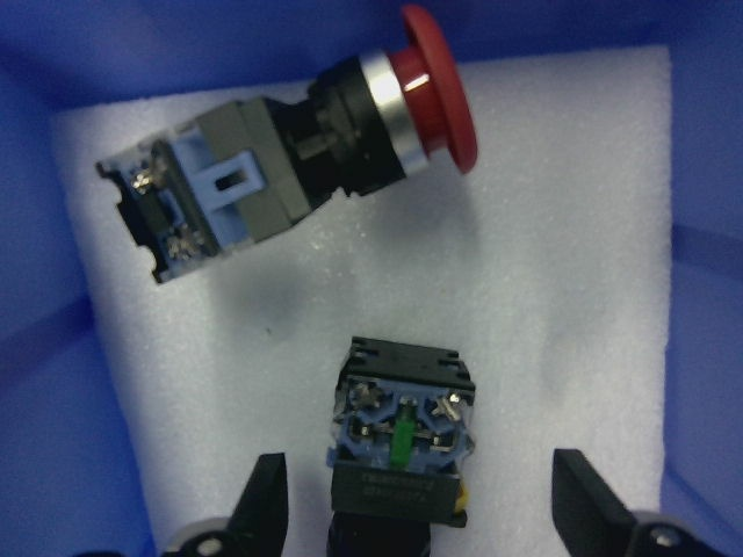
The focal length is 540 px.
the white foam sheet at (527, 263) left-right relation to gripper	Right.
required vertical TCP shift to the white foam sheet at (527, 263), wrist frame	0.06 m up.
